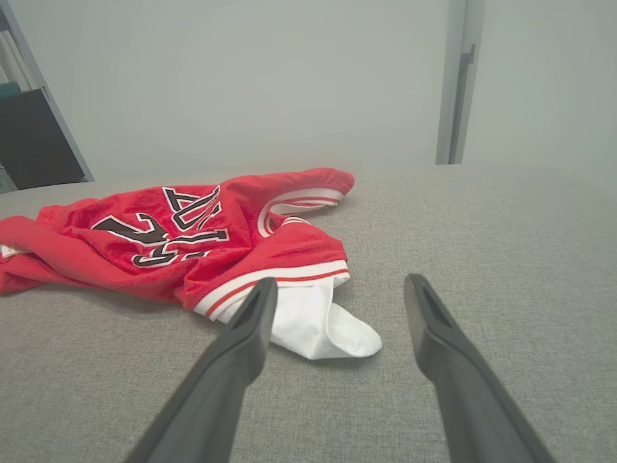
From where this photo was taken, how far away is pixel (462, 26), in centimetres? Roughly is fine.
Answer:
That's 63 centimetres.
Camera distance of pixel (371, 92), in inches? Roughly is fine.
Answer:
Its depth is about 29 inches.
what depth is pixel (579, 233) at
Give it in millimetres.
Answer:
Roughly 286 millimetres from the viewpoint.
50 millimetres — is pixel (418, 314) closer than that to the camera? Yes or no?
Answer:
No.
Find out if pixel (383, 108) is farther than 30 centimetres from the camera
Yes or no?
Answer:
Yes.
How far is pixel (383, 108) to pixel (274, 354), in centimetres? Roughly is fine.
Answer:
About 67 centimetres.
